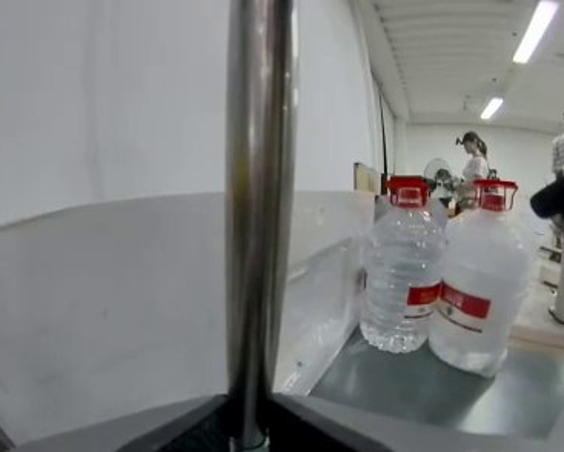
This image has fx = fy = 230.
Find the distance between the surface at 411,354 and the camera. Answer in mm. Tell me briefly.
Roughly 655 mm from the viewpoint.
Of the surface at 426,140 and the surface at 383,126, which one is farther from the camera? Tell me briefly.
I think the surface at 426,140.
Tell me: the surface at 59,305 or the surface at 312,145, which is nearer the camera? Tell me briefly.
Should be the surface at 59,305.
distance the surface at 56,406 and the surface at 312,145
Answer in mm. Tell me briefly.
About 1027 mm apart.
